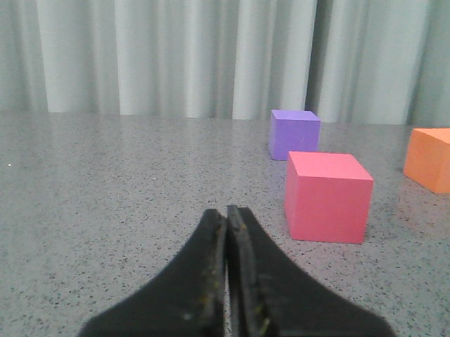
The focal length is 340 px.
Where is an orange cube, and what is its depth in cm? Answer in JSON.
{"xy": [430, 158], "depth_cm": 40.8}
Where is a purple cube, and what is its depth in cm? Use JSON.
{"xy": [294, 133], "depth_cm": 47.4}
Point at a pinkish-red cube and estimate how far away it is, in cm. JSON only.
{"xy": [328, 195], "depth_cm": 28.4}
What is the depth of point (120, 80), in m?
0.69
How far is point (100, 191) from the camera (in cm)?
37.4
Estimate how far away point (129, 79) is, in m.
0.69
